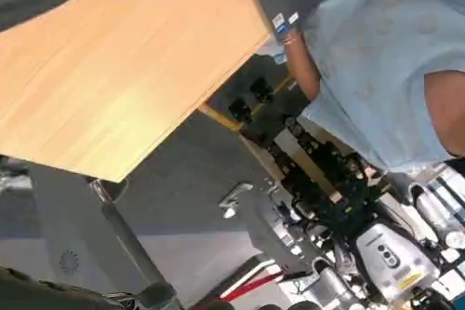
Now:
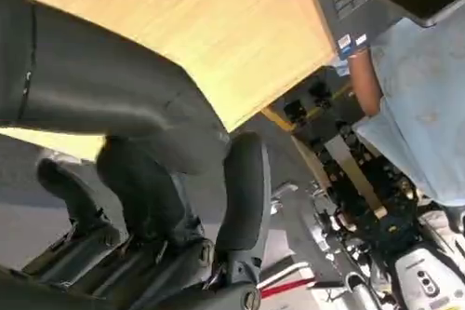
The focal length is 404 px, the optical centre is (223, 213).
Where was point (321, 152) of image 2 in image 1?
[270, 146]
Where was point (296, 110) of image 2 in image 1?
[240, 108]
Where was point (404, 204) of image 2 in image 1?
[355, 185]
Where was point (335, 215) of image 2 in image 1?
[293, 205]
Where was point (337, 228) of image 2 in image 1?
[297, 219]
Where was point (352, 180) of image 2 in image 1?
[304, 169]
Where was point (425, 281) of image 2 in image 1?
[386, 254]
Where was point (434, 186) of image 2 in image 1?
[381, 155]
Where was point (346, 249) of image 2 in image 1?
[309, 238]
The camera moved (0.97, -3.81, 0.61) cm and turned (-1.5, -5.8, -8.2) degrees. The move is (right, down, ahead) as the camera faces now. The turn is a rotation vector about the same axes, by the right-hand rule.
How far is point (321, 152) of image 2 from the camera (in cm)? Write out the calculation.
In image 1: (270, 146)
Lens distortion: small
With the camera's turn undone = (270, 146) rotated by (1.5, 5.8, 8.2) degrees = (322, 144)
Parallax in y = 144 − 152 = -8 px, too small to triangulate
Depth ≈ 230.8 cm
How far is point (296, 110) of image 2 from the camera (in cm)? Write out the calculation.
In image 1: (240, 108)
Lens distortion: small
With the camera's turn undone = (240, 108) rotated by (1.5, 5.8, 8.2) degrees = (297, 102)
Parallax in y = 102 − 110 = -8 px, too small to triangulate
Depth ≈ 223.9 cm
